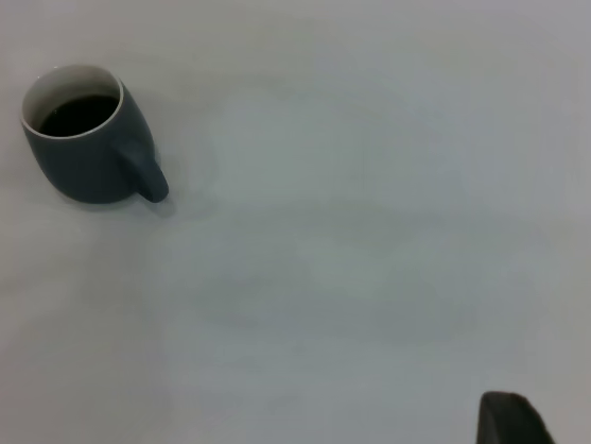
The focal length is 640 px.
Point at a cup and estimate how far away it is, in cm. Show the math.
Position in the image: (91, 159)
Opposite edges: (60, 68), (116, 201)
Size in the image = sqrt((116 - 60)^2 + (201 - 68)^2) = 144 px
True size: about 12.0 cm
Depth = focal length * true size / size in the image = 640 * 12.0 / 144 = 53.3 cm
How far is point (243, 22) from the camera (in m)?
0.70
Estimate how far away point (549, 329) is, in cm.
52.7
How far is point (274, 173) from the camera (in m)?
0.60
